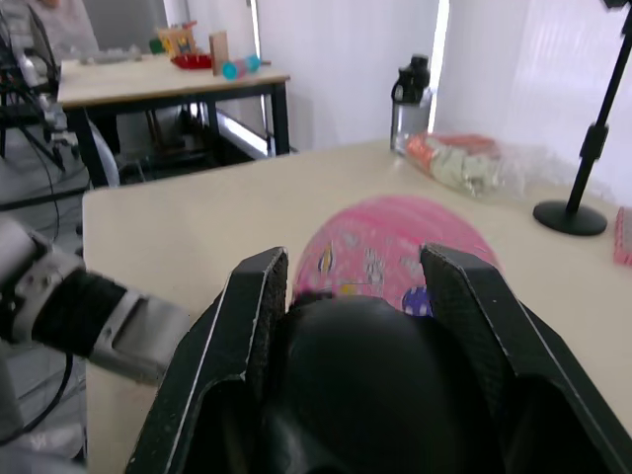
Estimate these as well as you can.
**How far from the camera would you say the spot at x=576, y=42 is? (Unit: centimetres) A rough figure will do.**
about 68 cm

**From the camera's point of view, is the spot at x=73, y=272 more than 50 cm away?**
no

**Which sits closer to the camera, the spot at x=66, y=312 or the spot at x=465, y=352, in this frame?**
the spot at x=465, y=352

**How far into the scene is the spot at x=428, y=101, counting from the camera? (Unit: centimetres) A rough figure will do.**
about 82 cm

**What distance separates the spot at x=440, y=399 from the camera? (Unit: centimetres) A rough figure will do.**
about 6 cm

**Measure the straight-line distance from the spot at x=465, y=352 to the spot at x=440, y=399. (Unit: centimetres) A rough figure will do.**
about 1 cm

